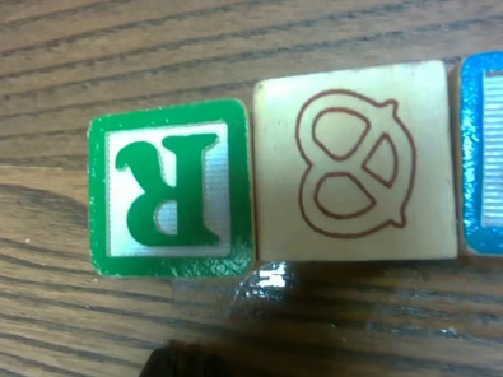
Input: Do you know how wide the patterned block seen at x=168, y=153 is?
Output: 0.030 m
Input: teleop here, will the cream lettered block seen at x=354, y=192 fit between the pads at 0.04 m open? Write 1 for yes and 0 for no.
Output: 1
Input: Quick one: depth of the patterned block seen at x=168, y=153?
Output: 0.073 m
